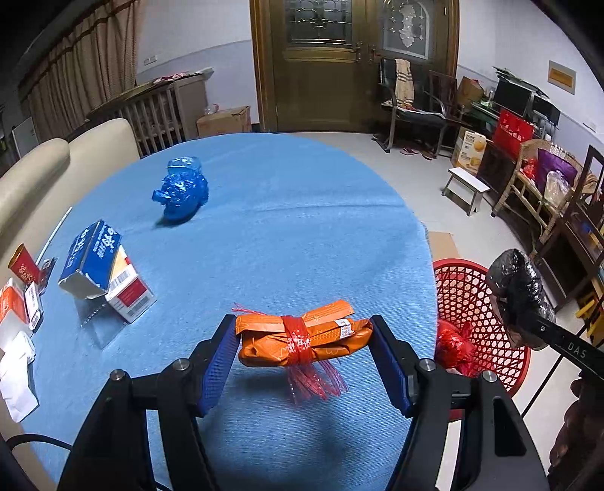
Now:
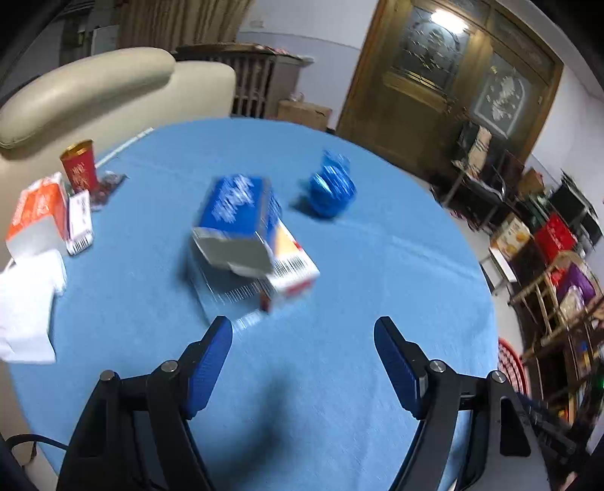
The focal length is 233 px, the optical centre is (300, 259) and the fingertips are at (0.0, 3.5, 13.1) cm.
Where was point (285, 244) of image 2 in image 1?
[119, 264]
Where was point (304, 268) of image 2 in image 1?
[127, 277]
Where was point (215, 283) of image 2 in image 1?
[96, 312]
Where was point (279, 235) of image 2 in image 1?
[116, 259]
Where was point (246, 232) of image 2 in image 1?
[73, 271]
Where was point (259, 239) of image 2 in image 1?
[80, 273]
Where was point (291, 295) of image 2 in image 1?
[130, 302]
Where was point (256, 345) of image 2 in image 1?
[122, 350]
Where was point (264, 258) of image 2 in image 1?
[90, 283]
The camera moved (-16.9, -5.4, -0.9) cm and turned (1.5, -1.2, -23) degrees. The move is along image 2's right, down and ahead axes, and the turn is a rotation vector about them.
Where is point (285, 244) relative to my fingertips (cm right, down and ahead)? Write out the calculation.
Match in image 1: (119, 264)
Lens distortion: too large to triangulate
Depth by eye ≈ 21.1 cm
Right of the camera = (x - centre x) × depth / focal length = (285 - 300) × 21.1 / 233 = -1.4 cm
Down from the camera = (y - centre y) × depth / focal length = (244 - 259) × 21.1 / 233 = -1.4 cm
Offset = (right, down, depth) - fingertips = (-1.4, -1.4, 21.1) - (0.0, 3.5, 13.1) = (-1.4, -4.9, 8.0) cm
Would the fingertips close on that exact spot? no
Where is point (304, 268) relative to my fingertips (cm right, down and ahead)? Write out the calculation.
Match in image 1: (127, 277)
Lens distortion: too large to triangulate
Depth by eye ≈ 19.8 cm
Right of the camera = (x - centre x) × depth / focal length = (304 - 300) × 19.8 / 233 = 0.3 cm
Down from the camera = (y - centre y) × depth / focal length = (268 - 259) × 19.8 / 233 = 0.8 cm
Offset = (right, down, depth) - fingertips = (0.3, 0.8, 19.8) - (0.0, 3.5, 13.1) = (0.3, -2.7, 6.7) cm
Would the fingertips close on that exact spot? no
